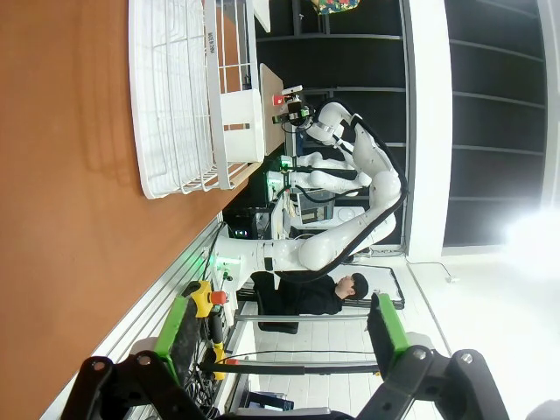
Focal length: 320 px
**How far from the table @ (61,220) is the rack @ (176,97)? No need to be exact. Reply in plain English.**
I'd say 368 mm.

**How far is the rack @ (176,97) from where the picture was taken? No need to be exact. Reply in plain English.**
Maybe 565 mm.

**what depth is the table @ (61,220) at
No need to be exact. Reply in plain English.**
282 mm, roughly.

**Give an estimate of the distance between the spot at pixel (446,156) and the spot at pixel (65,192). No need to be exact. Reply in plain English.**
They're about 4861 mm apart.

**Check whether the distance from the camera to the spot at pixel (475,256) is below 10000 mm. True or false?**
True

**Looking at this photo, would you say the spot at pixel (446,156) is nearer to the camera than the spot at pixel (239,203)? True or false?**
False

